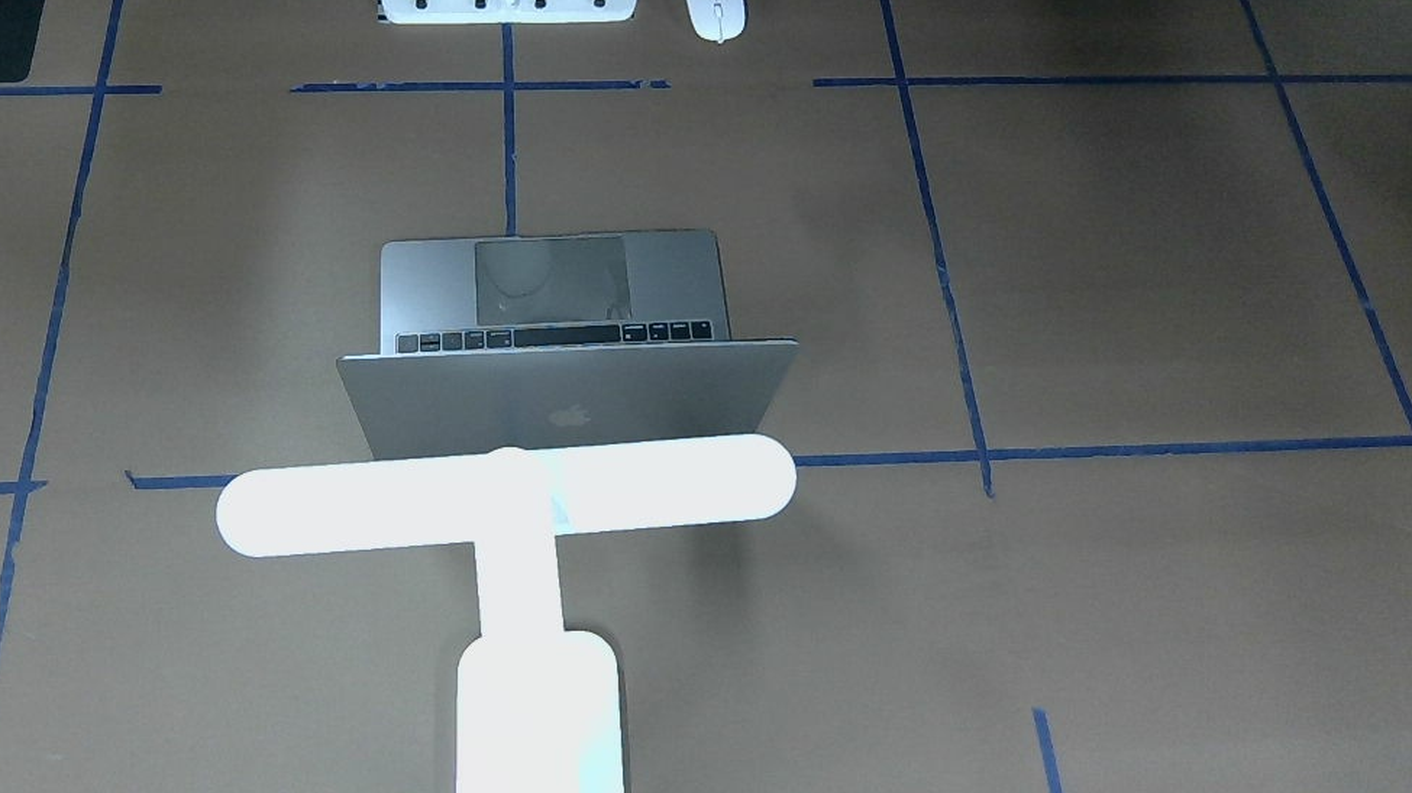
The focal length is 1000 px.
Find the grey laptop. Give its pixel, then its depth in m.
(507, 339), 0.873 m
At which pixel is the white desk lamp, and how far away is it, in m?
(540, 753), 0.427 m
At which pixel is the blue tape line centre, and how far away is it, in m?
(510, 148), 0.965 m
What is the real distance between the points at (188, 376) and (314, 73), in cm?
33.8
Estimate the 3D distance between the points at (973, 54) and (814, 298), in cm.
35.1
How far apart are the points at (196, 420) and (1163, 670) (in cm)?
80.9
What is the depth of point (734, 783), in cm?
74.5
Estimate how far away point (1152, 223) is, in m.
0.968
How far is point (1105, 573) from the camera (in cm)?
81.9
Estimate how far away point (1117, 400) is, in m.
0.888
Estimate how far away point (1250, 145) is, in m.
1.012
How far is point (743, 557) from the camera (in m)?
0.815
